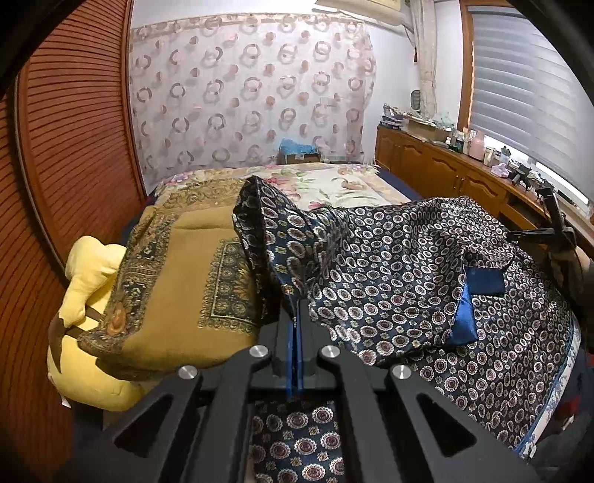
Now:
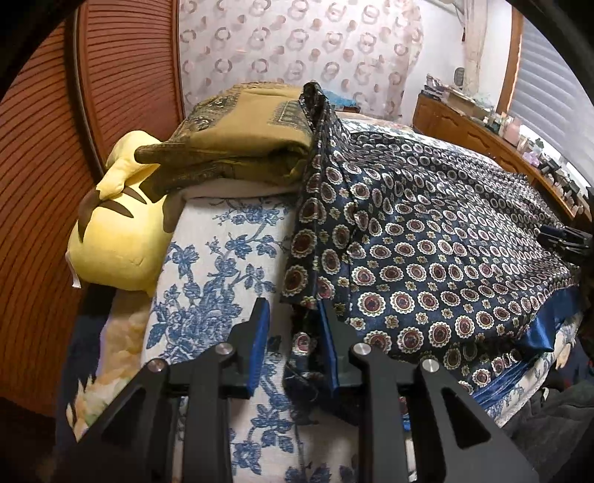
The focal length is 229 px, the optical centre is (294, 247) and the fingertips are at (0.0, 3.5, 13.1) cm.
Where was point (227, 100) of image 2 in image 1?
[157, 247]
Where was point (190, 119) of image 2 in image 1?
[121, 281]
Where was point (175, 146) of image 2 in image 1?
[112, 353]
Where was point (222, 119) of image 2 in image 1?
[153, 290]
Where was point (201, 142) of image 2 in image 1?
[135, 357]
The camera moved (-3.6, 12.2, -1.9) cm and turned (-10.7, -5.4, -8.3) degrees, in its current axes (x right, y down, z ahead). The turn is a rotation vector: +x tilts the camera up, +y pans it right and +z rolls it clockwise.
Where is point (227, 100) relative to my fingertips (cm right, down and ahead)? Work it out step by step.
Match in image 1: (157, 247)
Lens distortion: too large to triangulate
Estimated depth ≈ 23.3 cm
Right of the camera ≈ -8.3 cm
Down from the camera ≈ -18.1 cm
Offset = (right, down, depth) - fingertips = (-8.3, -18.1, 23.3) - (0.0, 3.5, 13.1) = (-8.3, -21.6, 10.2) cm
If I closed now, would that point be between the fingertips? no
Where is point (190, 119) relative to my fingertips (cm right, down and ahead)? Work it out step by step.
Match in image 1: (121, 281)
Lens distortion: too large to triangulate
Estimated depth ≈ 21.9 cm
Right of the camera ≈ -12.2 cm
Down from the camera ≈ -15.0 cm
Offset = (right, down, depth) - fingertips = (-12.2, -15.0, 21.9) - (0.0, 3.5, 13.1) = (-12.2, -18.5, 8.8) cm
If I closed now, would that point be between the fingertips? no
